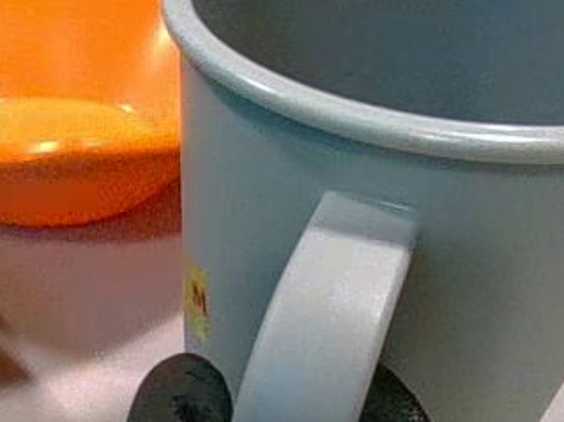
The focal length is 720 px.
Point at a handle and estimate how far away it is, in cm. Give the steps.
Location: (319, 343)
Edge pixels: (257, 336), (374, 376)
Size in the image = √((374 - 257)² + (376 - 336)²) = 124 px
Actual size ≈ 1.2 cm
Distance = focal length · actual size / size in the image = 720 · 1.2 / 124 = 7.0 cm
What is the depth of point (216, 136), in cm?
9.3
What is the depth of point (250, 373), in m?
0.070
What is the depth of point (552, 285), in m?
0.090
